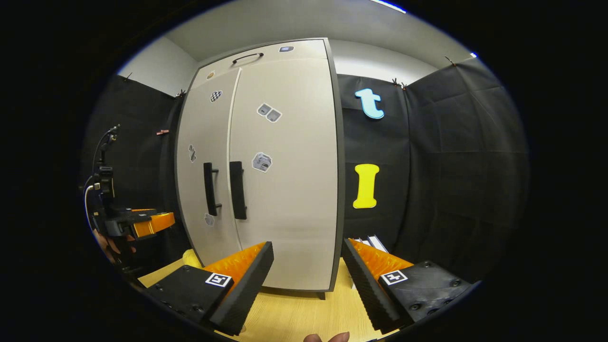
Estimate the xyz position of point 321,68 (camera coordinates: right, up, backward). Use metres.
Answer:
(0.044, 0.323, -0.310)

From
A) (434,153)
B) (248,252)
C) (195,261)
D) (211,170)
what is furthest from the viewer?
(434,153)

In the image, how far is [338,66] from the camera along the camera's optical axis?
0.943 meters

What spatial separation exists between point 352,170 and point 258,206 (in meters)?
0.738

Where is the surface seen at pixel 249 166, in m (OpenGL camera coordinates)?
(-0.128, 0.022, -0.331)

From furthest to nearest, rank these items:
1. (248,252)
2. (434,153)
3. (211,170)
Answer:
(434,153) > (211,170) > (248,252)

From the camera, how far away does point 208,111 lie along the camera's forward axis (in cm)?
32.9

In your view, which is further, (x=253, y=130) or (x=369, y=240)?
(x=369, y=240)

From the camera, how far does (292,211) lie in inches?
13.35

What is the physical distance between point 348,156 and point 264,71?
0.754m

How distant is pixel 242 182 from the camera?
0.314m

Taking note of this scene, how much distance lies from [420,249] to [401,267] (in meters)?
1.116

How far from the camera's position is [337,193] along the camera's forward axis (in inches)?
13.22

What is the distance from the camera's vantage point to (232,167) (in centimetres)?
30.9

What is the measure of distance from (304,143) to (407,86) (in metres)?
1.277

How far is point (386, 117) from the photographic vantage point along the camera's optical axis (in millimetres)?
921

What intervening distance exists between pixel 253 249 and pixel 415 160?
1.151m

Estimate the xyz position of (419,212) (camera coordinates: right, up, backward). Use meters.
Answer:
(0.798, -0.296, -0.817)

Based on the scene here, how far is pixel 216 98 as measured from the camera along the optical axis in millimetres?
322

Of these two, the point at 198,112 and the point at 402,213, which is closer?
the point at 198,112

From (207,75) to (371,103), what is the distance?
3.337 feet

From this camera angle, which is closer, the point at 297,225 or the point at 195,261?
the point at 297,225

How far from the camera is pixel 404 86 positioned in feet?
2.938
